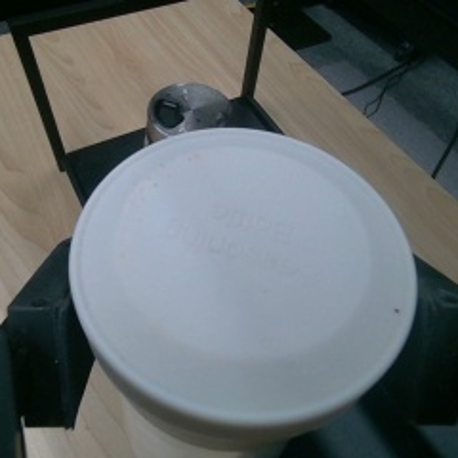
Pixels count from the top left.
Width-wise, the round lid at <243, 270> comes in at 5.9 centimetres.
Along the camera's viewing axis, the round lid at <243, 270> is 7.3 centimetres out.
